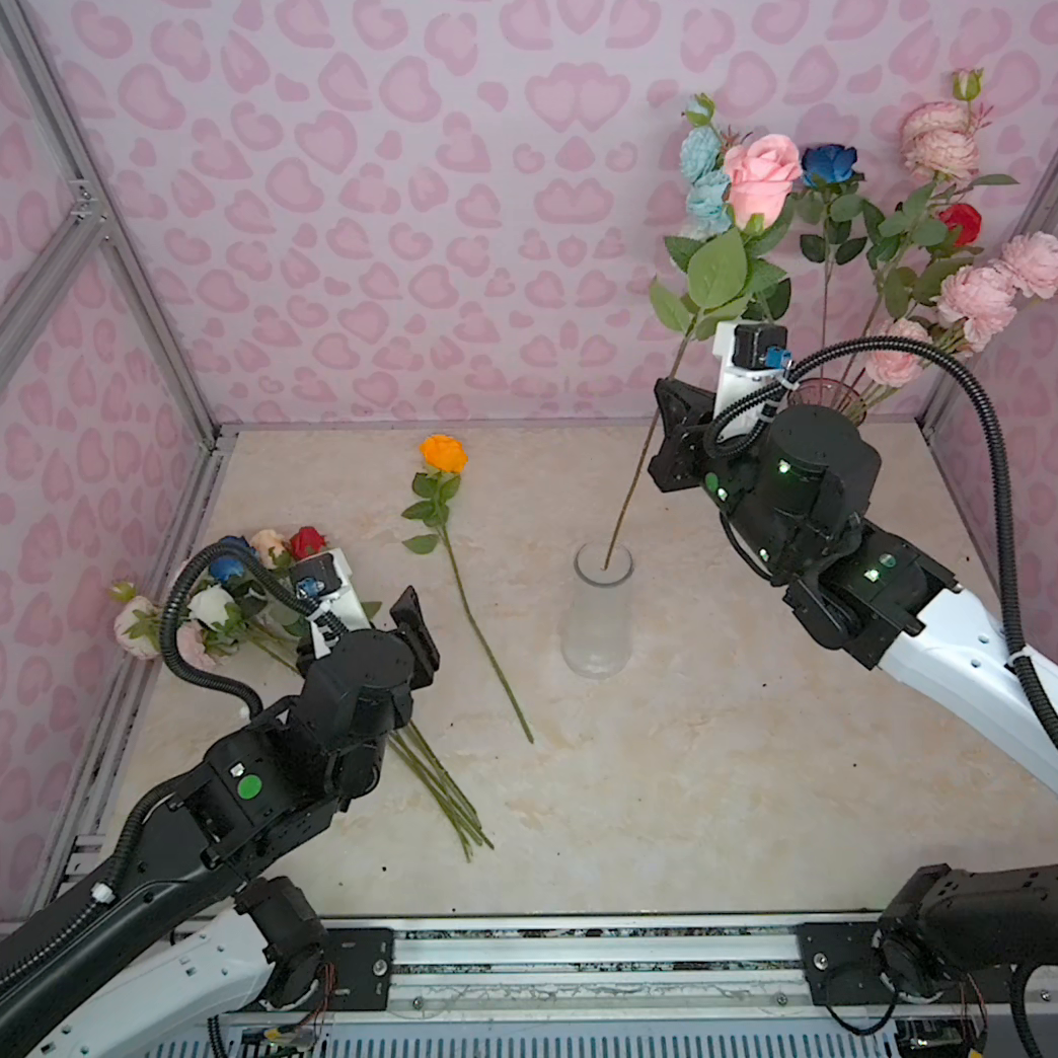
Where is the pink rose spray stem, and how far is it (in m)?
(940, 140), 0.832 m
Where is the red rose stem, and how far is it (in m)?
(964, 224), 0.907 m
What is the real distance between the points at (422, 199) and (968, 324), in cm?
65.6
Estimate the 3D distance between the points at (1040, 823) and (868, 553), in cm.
56.5
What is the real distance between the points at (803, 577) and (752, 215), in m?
0.26
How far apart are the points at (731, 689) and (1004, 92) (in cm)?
77.4
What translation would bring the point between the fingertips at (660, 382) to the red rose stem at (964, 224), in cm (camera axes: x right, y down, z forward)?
40.3, -22.1, 22.9
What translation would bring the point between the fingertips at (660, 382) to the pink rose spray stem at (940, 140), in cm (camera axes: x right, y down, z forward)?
33.4, -28.7, 15.4
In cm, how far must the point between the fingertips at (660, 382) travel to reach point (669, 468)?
11.1
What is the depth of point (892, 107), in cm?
90.5
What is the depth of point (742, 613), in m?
1.02
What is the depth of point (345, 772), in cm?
54.1
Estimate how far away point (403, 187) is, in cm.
97.1
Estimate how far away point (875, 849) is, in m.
0.82
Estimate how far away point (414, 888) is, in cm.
80.2
